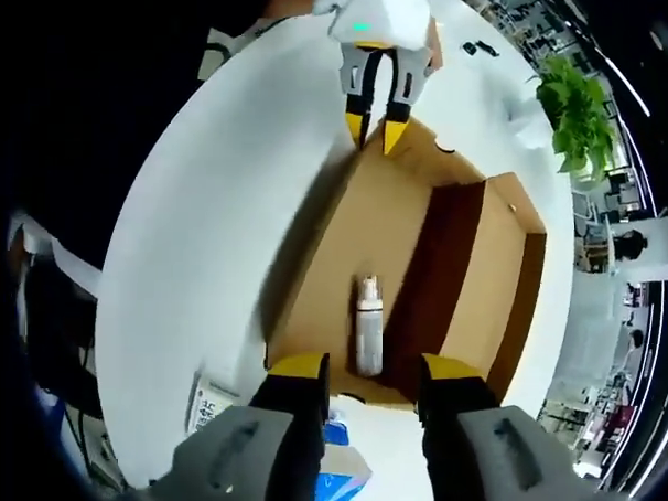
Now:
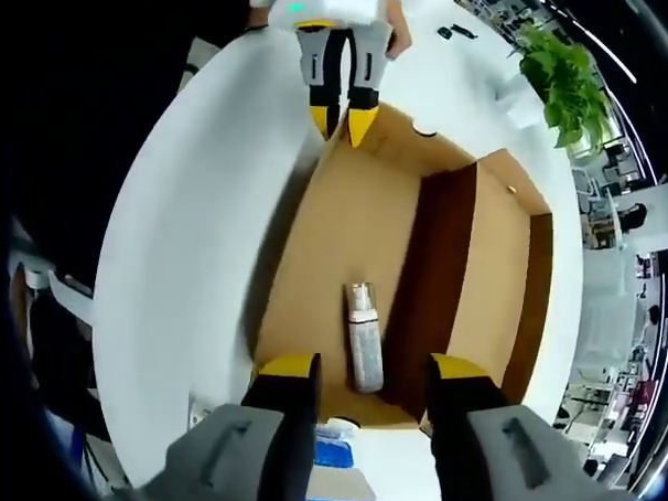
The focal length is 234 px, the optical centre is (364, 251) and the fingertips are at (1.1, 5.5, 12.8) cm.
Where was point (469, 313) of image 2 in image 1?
[462, 319]
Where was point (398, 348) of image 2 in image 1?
[398, 338]
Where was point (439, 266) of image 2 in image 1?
[441, 270]
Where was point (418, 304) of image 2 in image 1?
[419, 301]
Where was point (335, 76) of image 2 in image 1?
[370, 87]
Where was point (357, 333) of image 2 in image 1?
[363, 321]
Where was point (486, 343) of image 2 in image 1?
[476, 345]
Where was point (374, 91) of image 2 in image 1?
[409, 106]
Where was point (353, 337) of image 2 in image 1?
[358, 323]
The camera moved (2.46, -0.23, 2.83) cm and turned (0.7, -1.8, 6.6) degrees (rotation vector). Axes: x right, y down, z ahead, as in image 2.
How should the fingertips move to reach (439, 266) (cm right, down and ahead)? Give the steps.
In image 1: (441, 270)
Lens distortion: too large to triangulate
Estimated depth ≈ 24.6 cm
Right of the camera ≈ 8.2 cm
Down from the camera ≈ 1.6 cm
From the fingertips = (right, down, depth) − fingertips = (8.2, 1.6, 24.6) − (1.1, 5.5, 12.8) = (7.1, -3.9, 11.8) cm
Would closing now pinch that exact spot? no
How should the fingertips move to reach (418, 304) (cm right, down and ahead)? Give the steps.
In image 1: (419, 301)
Lens distortion: too large to triangulate
Estimated depth ≈ 25.3 cm
Right of the camera ≈ 6.0 cm
Down from the camera ≈ 5.9 cm
From the fingertips = (right, down, depth) − fingertips = (6.0, 5.9, 25.3) − (1.1, 5.5, 12.8) = (4.9, 0.4, 12.5) cm
Would closing now pinch that exact spot? no
